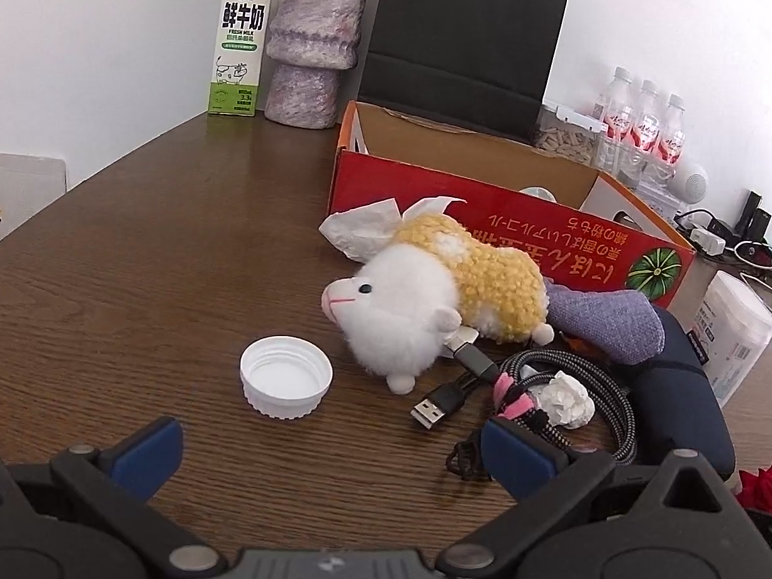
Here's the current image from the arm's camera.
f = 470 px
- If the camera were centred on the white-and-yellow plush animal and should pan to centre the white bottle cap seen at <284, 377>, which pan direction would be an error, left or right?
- Right.
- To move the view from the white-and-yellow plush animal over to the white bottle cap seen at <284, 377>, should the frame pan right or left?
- Left.
